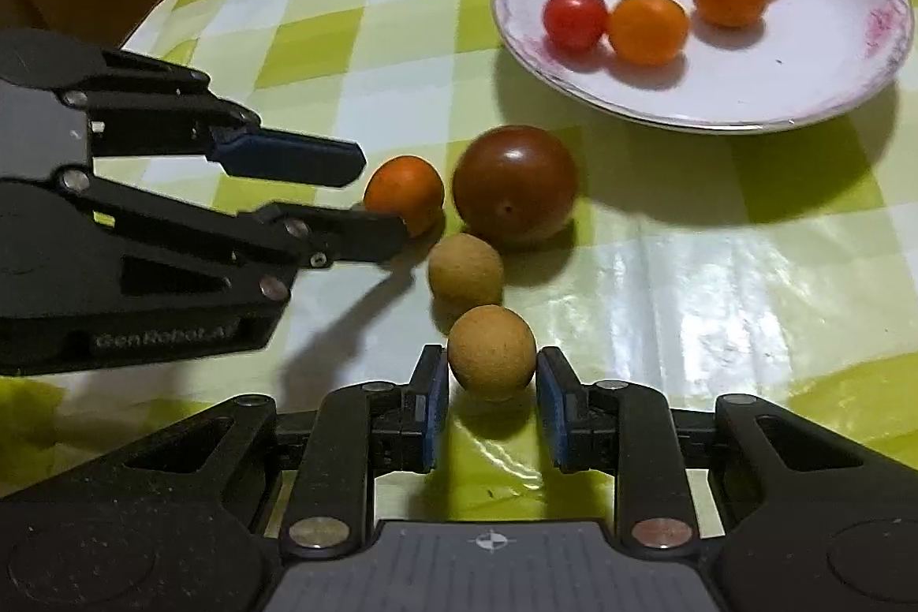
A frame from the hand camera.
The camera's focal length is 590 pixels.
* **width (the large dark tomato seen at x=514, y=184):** 4.2cm.
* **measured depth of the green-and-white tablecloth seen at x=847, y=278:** 16.9cm.
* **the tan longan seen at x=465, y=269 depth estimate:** 18.4cm.
